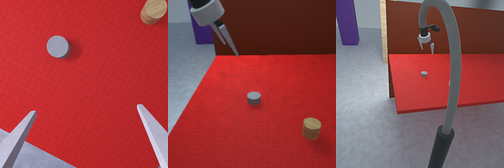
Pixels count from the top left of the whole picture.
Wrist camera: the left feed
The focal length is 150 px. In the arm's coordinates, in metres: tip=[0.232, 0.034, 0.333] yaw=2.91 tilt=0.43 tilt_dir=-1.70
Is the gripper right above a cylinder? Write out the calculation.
Cylinder: pixel (58, 47)
Spot straight below the gripper: (98, 87)
Offset right in the picture ~ -0.091 m
Offset up in the picture ~ 0.107 m
Picture right, in the arm's axes = (cos(yaw), sin(yaw)) = (cos(2.91), sin(2.91)) = (-0.973, 0.230)
Picture up, in the arm's axes = (-sin(yaw), cos(yaw)) = (-0.230, -0.973)
Move = offset right * picture right + offset up * picture up = -0.091 * (-0.973, 0.230) + 0.107 * (-0.230, -0.973) = (0.064, -0.125) m
New position = tip + move = (0.232, 0.034) + (0.064, -0.125) = (0.296, -0.091) m
Distance to move = sqrt(0.064**2 + (-0.125)**2) = 0.140 m
Lined up (within 0.02 m)? 0.140 >= 0.02, so no
